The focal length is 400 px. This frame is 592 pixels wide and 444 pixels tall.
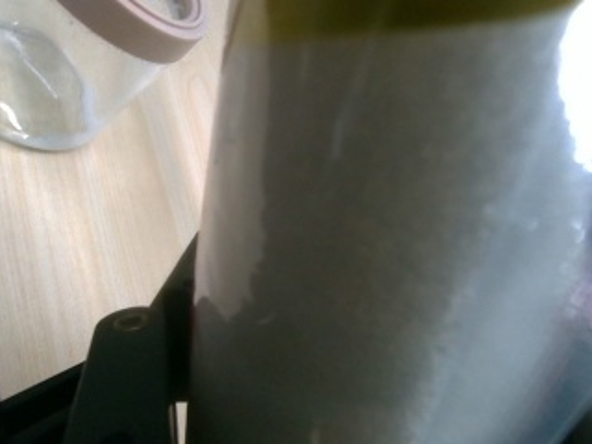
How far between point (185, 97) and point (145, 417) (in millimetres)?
285

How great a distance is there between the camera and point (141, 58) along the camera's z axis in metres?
0.155

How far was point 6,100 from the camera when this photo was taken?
0.173 m

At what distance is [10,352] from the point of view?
14.4 centimetres

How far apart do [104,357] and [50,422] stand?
1.2 cm

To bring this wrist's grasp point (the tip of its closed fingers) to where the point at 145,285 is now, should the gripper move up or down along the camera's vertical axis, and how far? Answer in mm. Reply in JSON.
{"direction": "down", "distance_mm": 26}

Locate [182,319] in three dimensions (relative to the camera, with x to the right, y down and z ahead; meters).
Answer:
(-0.023, 0.019, 0.080)

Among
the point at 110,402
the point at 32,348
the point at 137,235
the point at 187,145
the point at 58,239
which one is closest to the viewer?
the point at 110,402

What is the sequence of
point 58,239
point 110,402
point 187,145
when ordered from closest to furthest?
point 110,402, point 58,239, point 187,145

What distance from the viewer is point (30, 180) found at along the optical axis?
0.177m

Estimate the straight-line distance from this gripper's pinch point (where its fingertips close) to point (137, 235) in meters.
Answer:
0.136

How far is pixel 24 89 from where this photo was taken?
0.165 m

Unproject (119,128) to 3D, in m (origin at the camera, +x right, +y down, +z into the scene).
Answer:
(-0.104, -0.055, 0.235)

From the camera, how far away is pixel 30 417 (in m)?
0.063

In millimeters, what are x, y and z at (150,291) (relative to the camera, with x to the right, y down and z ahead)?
(-75, 36, 205)

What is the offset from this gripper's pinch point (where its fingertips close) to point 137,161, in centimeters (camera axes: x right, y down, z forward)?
(-10.1, -4.2, 12.3)

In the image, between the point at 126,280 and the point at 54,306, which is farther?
the point at 126,280

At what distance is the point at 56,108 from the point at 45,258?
6.4 cm

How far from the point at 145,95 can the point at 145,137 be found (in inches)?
1.47

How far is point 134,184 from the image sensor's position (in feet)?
0.743

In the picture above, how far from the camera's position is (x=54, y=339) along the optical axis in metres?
0.158

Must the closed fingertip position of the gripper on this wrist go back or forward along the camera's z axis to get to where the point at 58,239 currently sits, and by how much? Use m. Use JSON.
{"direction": "forward", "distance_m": 0.064}

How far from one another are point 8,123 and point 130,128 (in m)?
0.073

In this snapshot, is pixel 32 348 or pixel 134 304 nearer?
pixel 32 348

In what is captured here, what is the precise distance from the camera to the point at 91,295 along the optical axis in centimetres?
17.9

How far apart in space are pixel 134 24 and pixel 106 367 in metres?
0.122

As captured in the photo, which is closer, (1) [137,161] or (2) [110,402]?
(2) [110,402]
